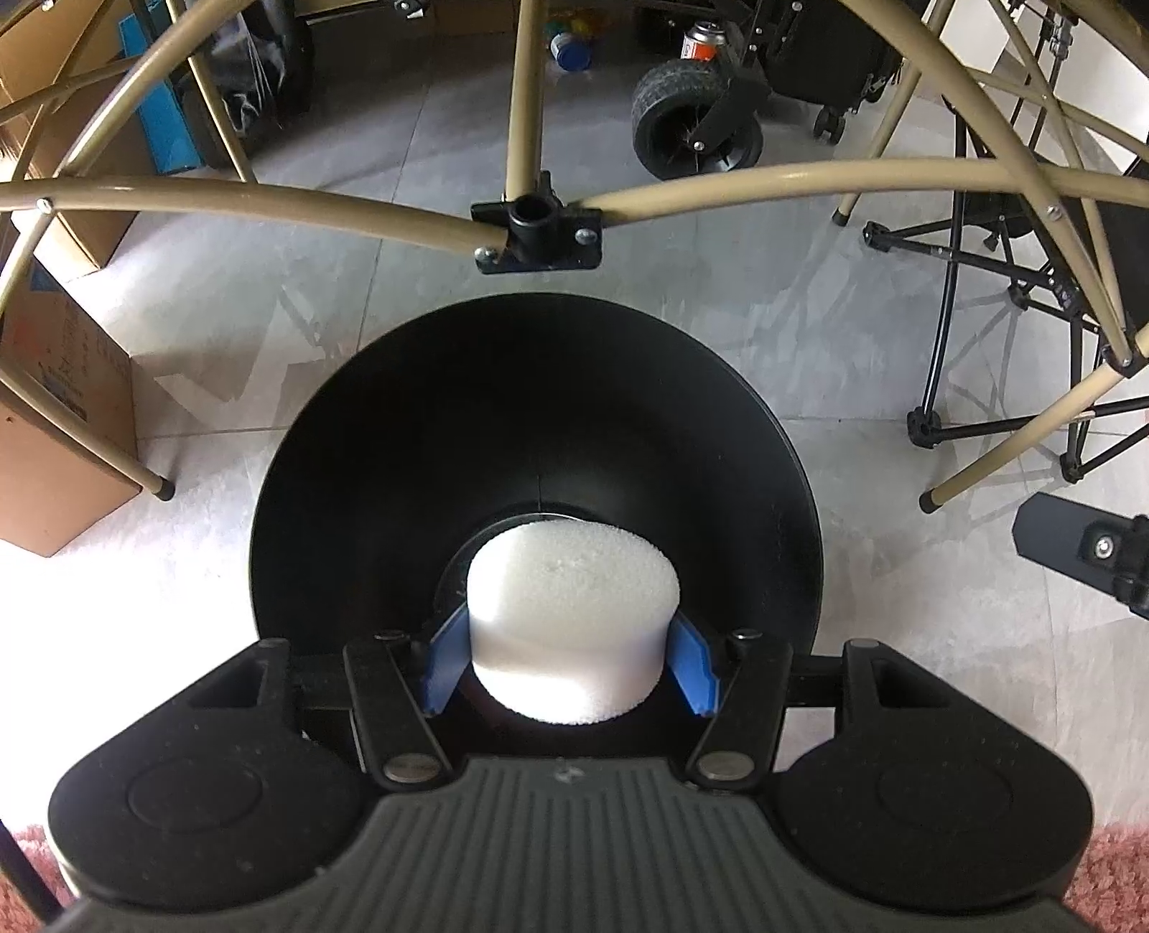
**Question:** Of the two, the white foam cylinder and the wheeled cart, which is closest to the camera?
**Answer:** white foam cylinder

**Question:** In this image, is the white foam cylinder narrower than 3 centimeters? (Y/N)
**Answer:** N

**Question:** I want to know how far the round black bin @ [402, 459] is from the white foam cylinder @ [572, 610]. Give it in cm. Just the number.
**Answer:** 16.8

